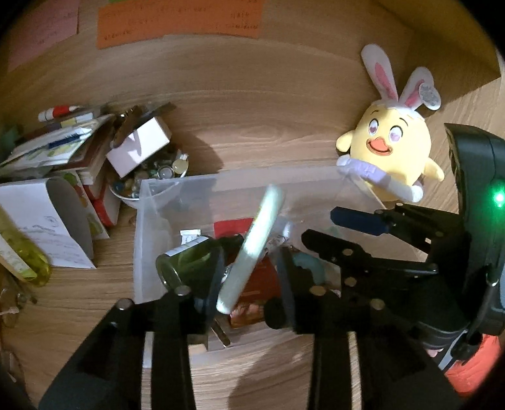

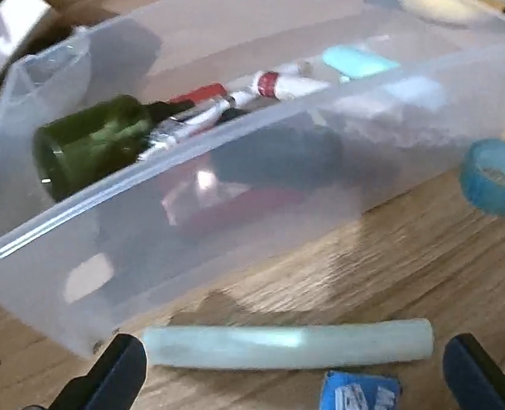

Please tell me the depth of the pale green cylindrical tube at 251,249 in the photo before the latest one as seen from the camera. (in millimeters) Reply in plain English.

Somewhere near 125mm.

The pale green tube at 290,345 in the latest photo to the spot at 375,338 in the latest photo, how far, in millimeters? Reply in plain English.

I get 30mm.

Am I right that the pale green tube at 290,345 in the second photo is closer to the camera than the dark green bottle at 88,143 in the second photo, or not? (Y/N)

Y

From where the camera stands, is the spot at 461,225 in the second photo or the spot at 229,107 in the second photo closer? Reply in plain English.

The closer one is the spot at 461,225 in the second photo.

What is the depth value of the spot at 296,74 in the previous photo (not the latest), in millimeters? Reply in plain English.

It's 245mm away.

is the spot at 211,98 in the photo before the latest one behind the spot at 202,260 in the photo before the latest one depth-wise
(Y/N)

Y

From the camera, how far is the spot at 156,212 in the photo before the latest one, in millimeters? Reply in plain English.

The depth is 196mm.

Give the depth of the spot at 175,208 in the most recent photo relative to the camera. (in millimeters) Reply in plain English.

Maybe 114mm.

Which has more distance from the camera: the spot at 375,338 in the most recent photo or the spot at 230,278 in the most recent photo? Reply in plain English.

The spot at 230,278 in the most recent photo is further.

